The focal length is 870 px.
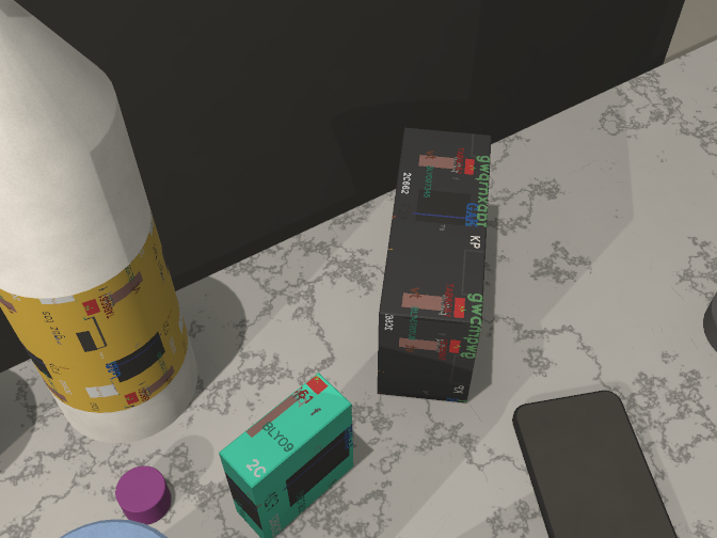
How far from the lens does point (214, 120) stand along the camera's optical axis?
872 millimetres

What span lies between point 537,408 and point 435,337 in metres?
0.095

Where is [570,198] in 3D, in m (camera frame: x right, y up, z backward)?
(0.164, 0.055, -0.663)

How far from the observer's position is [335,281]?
61.6cm

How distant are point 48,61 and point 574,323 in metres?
0.383

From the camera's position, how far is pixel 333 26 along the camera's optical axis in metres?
0.869

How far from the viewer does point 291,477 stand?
1.536ft

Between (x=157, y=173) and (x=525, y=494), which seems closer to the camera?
(x=525, y=494)

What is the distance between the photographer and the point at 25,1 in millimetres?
680

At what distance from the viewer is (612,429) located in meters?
0.535

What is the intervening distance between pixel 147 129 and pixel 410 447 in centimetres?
44.9

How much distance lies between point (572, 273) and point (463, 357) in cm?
14.9

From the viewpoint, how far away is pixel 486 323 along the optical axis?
593 millimetres

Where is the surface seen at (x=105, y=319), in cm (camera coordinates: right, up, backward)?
(-12.8, -2.6, -44.3)

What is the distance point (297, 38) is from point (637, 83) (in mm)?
329

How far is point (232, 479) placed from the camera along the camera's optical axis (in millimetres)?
466

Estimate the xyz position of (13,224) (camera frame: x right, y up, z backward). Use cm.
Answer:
(-14.7, 1.9, -37.5)

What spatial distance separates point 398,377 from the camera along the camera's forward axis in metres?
0.540

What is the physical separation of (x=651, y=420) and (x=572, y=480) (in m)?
0.074
